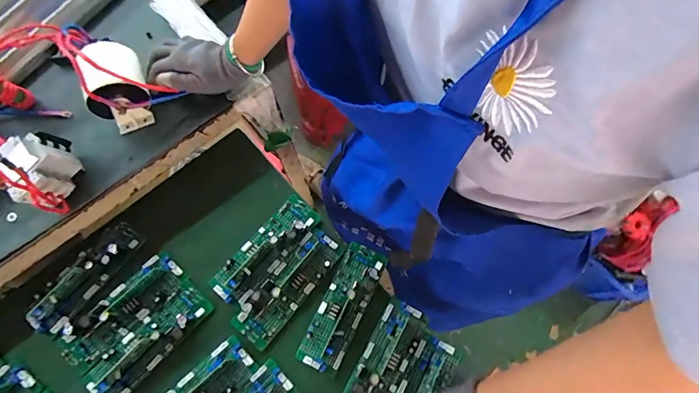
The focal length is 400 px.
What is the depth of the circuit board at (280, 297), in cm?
56.5
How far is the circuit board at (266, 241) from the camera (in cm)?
58.1
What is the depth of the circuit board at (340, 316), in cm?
55.6
